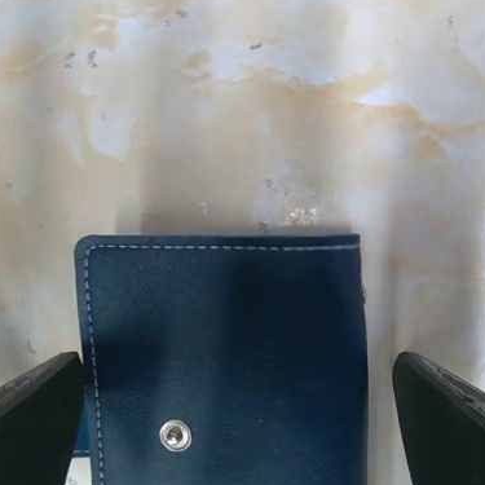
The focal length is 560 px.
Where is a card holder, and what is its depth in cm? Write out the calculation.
Position in the image: (220, 318)
Edges: (86, 415), (366, 414)
Size in the image = sqrt((366 - 86)^2 + (415 - 414)^2) = 280 px
True size: about 7.3 cm
Depth = focal length * true size / size in the image = 560 * 7.3 / 280 = 14.6 cm
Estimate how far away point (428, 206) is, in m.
0.14
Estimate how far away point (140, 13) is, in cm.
15.0
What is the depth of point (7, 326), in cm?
17.5
